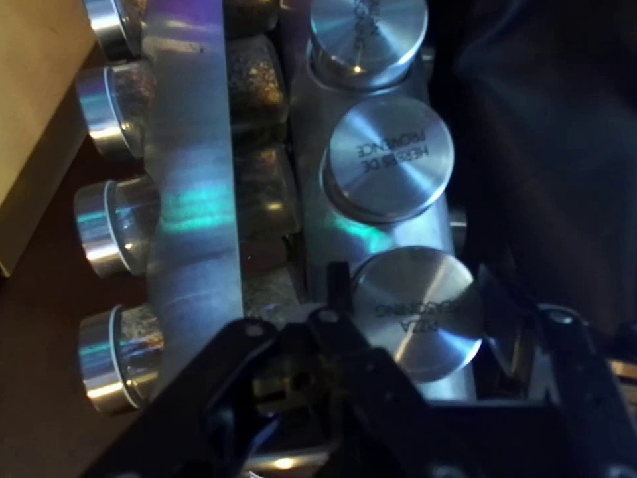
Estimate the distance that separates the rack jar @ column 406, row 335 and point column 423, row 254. Taking depth into account, the rack jar @ column 406, row 335 and point column 423, row 254 are 2.6 cm apart.
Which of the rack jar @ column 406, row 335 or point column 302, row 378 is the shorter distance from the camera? Comparing the rack jar @ column 406, row 335 and point column 302, row 378, the smaller distance from the camera belongs to point column 302, row 378.
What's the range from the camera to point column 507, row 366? Looking through the camera, point column 507, row 366 is about 14.0 cm away.
